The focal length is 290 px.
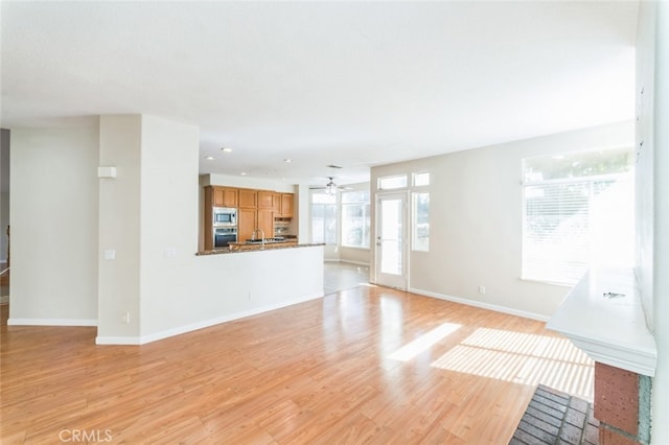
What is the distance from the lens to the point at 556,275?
4.19 metres

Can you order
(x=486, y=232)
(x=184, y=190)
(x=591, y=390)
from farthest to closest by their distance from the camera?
1. (x=486, y=232)
2. (x=184, y=190)
3. (x=591, y=390)

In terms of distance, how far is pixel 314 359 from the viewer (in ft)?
10.1

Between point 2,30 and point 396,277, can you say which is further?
point 396,277

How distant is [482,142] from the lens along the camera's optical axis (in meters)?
4.64

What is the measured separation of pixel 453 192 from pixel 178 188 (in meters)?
4.45

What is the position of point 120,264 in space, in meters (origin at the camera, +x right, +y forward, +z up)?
(-2.56, 3.48, -0.51)

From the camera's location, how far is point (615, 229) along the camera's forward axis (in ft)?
12.0

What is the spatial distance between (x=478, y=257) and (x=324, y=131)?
3.34m

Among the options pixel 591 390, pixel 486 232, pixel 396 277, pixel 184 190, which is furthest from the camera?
pixel 396 277

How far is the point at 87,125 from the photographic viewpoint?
389 cm

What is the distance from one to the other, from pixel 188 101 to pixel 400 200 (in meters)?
4.36

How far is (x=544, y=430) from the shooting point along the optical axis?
2.07m

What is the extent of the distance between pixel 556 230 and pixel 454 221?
1.51 m

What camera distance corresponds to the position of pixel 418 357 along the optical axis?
10.2 ft

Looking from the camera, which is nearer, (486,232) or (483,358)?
(483,358)

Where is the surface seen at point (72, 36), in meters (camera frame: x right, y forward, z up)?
(-1.74, 1.93, 1.24)

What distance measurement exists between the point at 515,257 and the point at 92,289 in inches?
244

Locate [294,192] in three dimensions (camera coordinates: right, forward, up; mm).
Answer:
(-1316, 9523, 974)

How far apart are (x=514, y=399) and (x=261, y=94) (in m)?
3.52

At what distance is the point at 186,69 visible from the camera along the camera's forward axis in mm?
2375

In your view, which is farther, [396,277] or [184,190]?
[396,277]

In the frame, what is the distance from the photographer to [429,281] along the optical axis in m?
5.68
